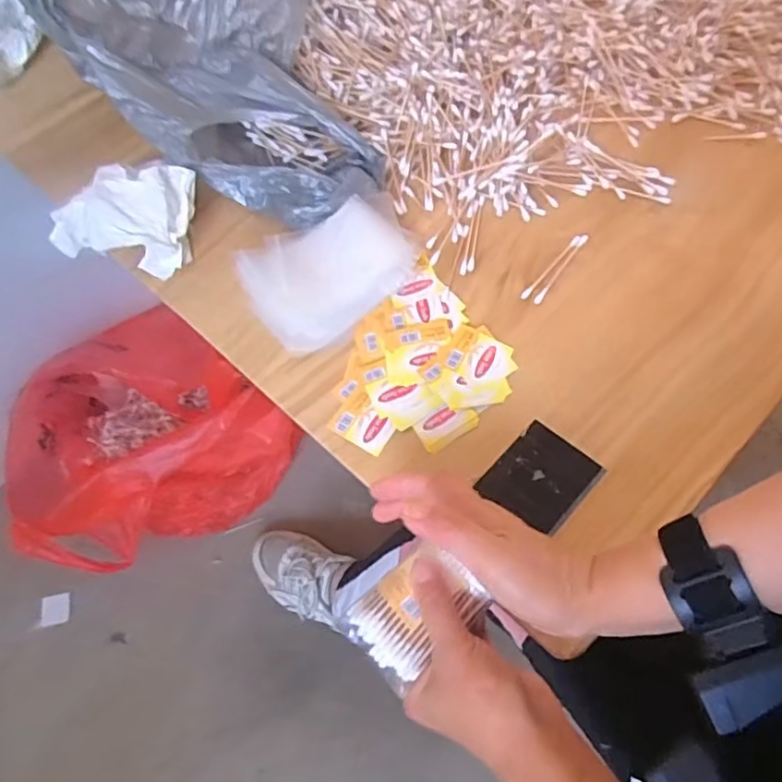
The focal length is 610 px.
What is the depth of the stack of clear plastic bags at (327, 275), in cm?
45.2
